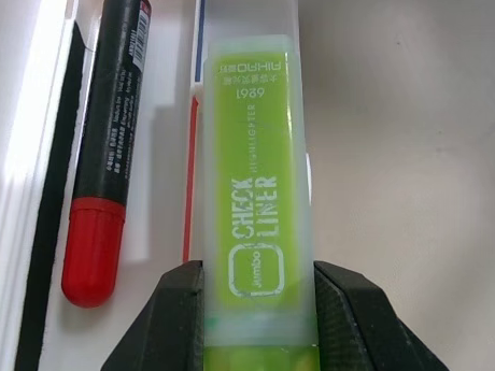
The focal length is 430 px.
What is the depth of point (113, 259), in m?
0.146
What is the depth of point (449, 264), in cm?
15.8
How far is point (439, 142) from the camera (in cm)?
17.5
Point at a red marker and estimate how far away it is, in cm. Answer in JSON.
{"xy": [101, 189], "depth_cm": 14.7}
